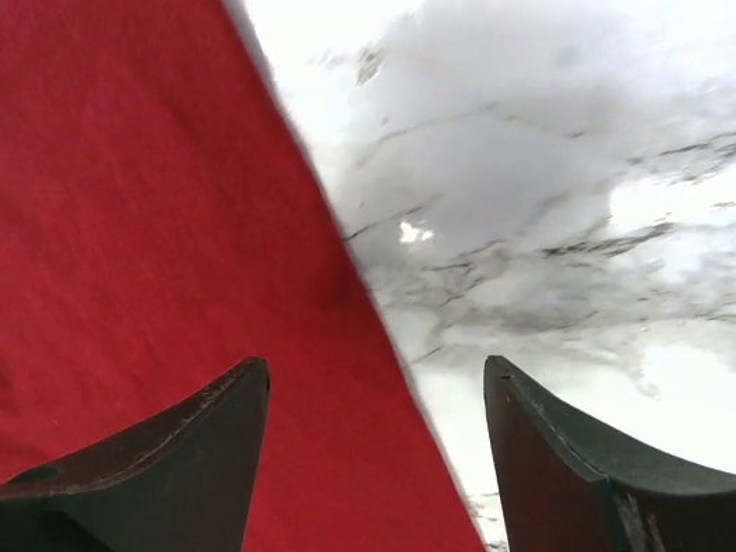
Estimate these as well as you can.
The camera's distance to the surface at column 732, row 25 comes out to 10.5 cm.
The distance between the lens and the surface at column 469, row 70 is 12.2 cm.
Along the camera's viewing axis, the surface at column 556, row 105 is 12.1 cm out.
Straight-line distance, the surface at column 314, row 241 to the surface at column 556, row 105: 7.2 cm.
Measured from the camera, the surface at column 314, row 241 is 15.4 cm away.
